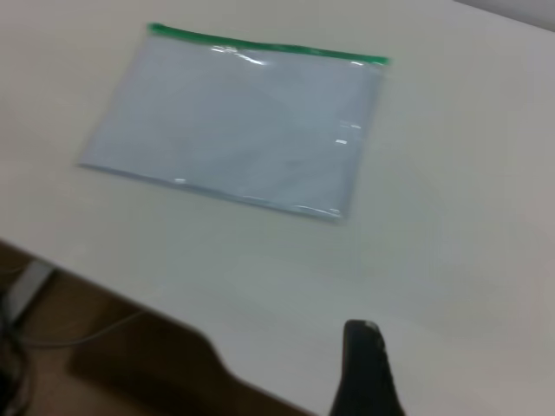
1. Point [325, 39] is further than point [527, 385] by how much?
~8 inches
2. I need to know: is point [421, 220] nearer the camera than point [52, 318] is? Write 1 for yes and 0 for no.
1
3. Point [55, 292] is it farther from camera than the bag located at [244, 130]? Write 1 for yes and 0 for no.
1
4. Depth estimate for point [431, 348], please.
~20 inches
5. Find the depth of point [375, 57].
~26 inches
